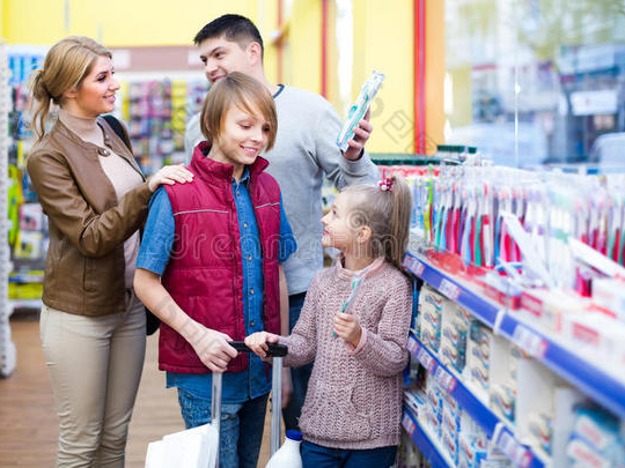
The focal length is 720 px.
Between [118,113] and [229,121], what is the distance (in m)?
6.17

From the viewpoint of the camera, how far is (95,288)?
7.75ft

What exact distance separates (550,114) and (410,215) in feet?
11.2

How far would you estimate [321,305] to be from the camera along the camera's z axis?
90.3 inches

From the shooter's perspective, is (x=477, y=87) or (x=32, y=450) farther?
(x=477, y=87)

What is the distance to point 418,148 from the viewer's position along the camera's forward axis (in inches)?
201

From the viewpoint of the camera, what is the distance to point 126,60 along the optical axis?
42.5 feet

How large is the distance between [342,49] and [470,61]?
2.82m

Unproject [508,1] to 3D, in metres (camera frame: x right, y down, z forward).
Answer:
(1.25, -1.48, 4.62)

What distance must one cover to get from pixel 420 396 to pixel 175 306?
912 mm

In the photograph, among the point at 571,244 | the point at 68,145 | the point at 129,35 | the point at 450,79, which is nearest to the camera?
the point at 571,244

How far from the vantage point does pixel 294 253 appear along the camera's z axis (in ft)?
8.82

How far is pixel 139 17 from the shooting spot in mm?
12921

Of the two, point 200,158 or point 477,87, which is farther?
point 477,87

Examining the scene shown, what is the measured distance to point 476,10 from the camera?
191 inches

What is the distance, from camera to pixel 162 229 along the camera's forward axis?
2054mm

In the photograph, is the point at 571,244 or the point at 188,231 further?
the point at 188,231

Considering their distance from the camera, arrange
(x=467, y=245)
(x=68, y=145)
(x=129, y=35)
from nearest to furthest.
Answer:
(x=467, y=245) → (x=68, y=145) → (x=129, y=35)

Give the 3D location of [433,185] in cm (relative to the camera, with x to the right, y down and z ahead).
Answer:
(37, -15, 225)

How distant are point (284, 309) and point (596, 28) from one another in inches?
123

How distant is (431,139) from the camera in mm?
4908

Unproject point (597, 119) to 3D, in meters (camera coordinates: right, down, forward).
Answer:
(1.95, -0.78, 4.98)

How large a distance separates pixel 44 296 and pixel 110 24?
449 inches
